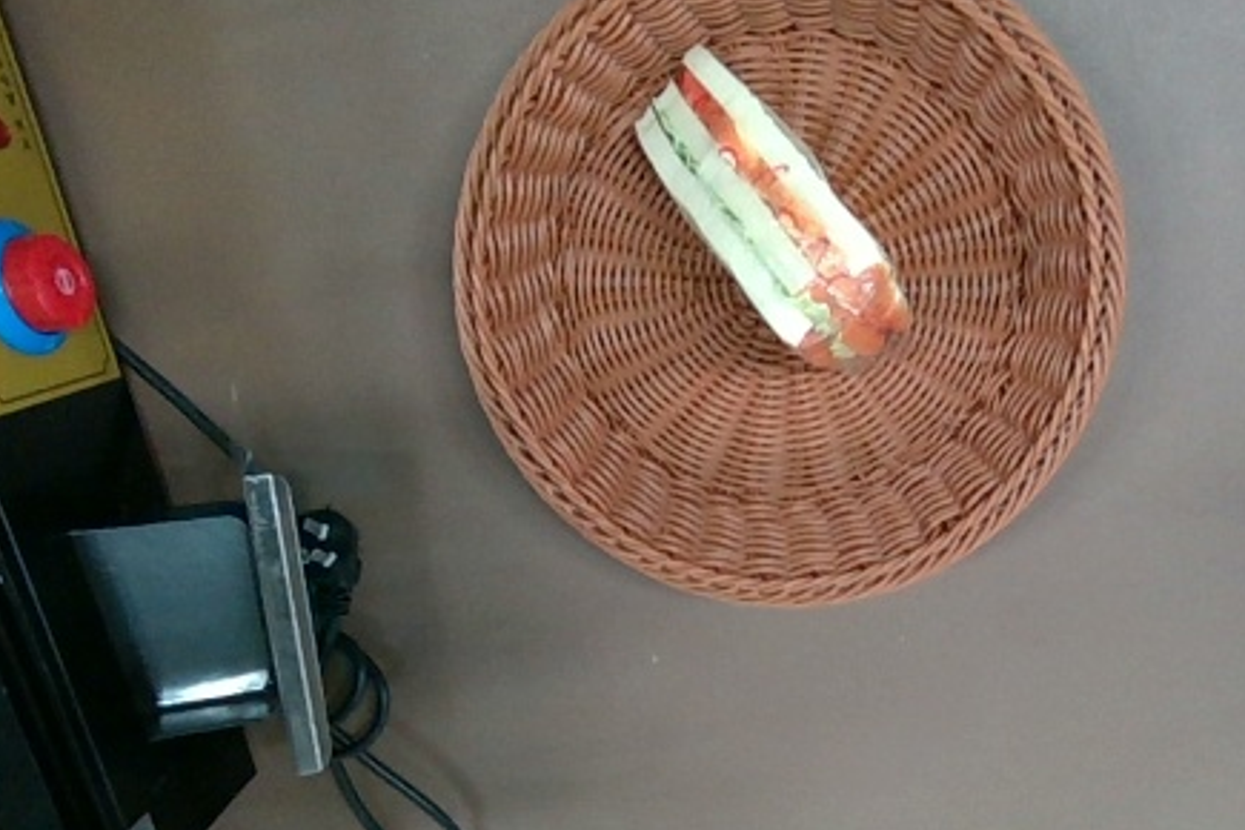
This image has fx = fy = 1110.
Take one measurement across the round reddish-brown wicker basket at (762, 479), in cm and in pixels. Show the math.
True span ≈ 28.9 cm
Edges: (456, 261), (1123, 261)
Span in the image = 1123 - 456 = 667 px
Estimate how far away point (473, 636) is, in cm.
60.6
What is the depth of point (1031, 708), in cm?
60.9
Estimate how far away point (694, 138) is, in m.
0.461
